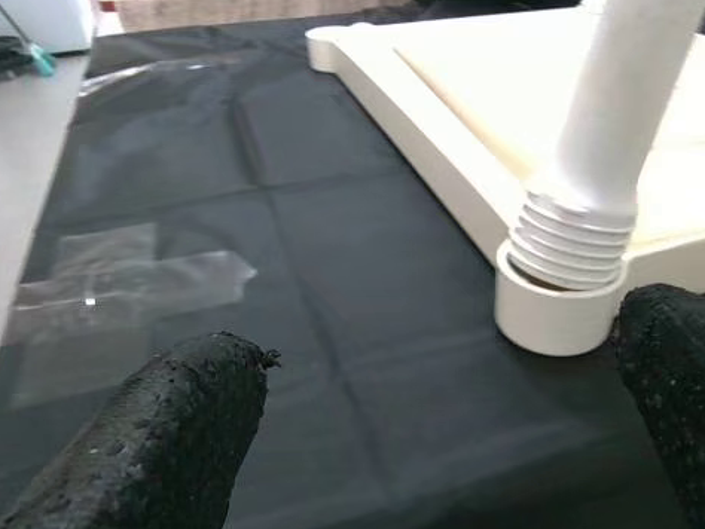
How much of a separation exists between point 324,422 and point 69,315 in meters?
0.150

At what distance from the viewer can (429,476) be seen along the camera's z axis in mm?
215

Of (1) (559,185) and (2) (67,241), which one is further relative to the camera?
(2) (67,241)

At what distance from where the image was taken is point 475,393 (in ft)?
0.817

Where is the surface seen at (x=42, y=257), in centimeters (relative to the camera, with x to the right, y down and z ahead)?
(-17.4, -0.3, 36.0)

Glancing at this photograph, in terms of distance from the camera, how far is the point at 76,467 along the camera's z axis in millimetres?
64

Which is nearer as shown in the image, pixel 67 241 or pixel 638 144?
pixel 638 144

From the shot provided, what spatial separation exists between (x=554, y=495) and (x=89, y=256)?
279mm

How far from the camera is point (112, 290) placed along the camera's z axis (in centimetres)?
32.6

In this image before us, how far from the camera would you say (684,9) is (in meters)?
0.184

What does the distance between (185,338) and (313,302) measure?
6.3 cm

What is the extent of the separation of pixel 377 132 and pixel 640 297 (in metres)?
0.424

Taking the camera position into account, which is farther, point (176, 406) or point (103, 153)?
point (103, 153)

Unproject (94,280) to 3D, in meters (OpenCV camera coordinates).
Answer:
(-0.136, 0.009, 0.336)

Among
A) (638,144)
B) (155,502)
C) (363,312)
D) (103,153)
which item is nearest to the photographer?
(155,502)

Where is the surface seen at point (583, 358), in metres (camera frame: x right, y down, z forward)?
(0.103, 0.042, 0.262)

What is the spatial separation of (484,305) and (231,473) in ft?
0.751

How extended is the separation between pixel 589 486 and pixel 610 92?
0.459 feet

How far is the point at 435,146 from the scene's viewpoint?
398mm

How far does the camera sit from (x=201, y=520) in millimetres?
76

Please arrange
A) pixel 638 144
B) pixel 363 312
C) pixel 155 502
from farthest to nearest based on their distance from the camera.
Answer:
pixel 363 312 > pixel 638 144 > pixel 155 502

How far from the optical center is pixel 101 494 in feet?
0.200

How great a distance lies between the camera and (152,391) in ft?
0.249
